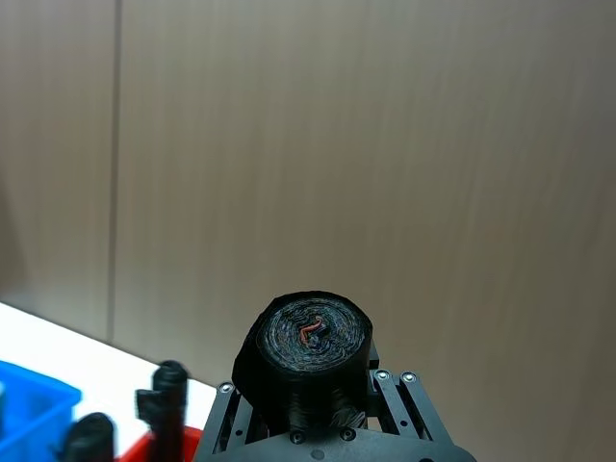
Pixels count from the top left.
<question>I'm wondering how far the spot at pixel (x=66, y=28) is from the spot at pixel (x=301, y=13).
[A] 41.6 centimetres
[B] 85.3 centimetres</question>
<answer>A</answer>
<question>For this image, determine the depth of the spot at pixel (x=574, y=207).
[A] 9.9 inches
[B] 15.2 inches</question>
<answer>B</answer>
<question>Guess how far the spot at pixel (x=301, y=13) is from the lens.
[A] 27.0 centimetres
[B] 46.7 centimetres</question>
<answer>B</answer>
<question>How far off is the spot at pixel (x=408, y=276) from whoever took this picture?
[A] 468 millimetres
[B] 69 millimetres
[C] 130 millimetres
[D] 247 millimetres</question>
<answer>A</answer>
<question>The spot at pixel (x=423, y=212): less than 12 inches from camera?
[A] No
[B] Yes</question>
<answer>A</answer>
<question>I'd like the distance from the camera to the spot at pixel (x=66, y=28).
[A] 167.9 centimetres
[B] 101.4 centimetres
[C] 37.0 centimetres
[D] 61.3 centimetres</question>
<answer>D</answer>
